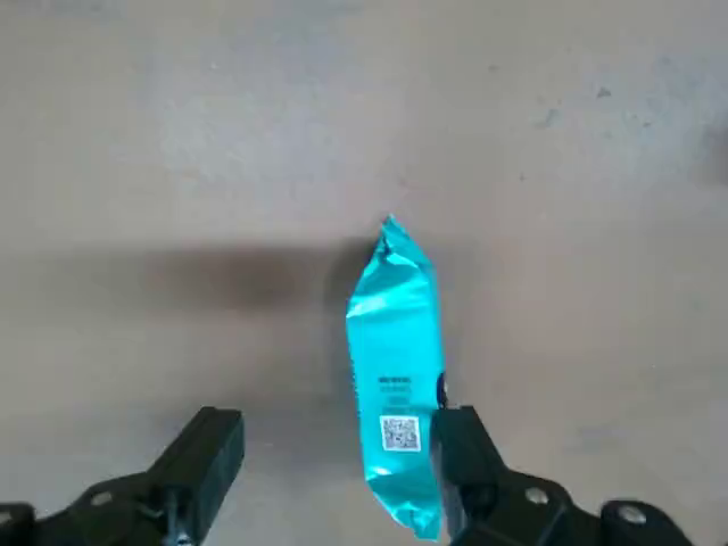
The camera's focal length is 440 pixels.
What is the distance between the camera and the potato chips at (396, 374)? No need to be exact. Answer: 17 cm
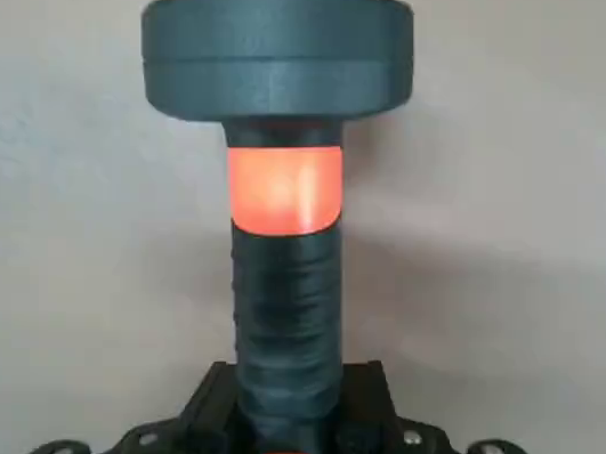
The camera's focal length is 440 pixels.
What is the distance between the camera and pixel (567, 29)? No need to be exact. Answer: 18 cm
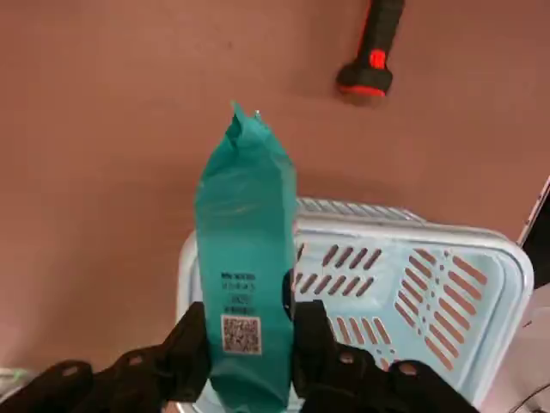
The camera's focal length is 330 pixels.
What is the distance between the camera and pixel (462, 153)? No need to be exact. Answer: 45 cm
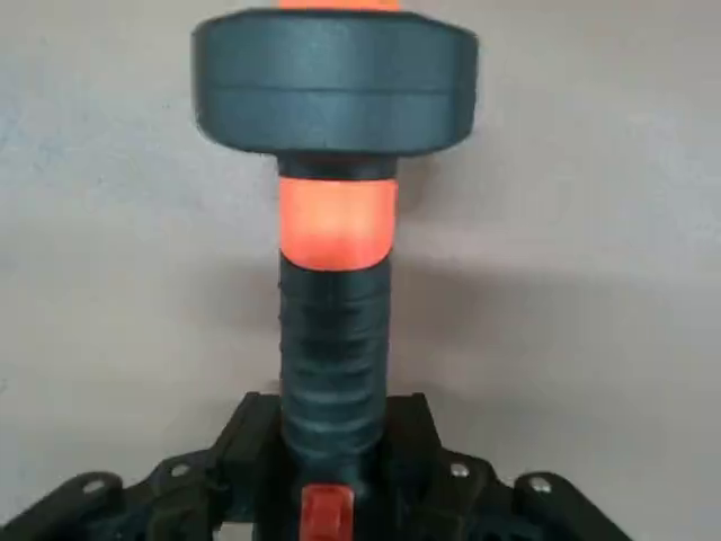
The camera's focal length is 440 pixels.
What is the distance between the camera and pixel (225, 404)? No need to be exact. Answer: 19 cm
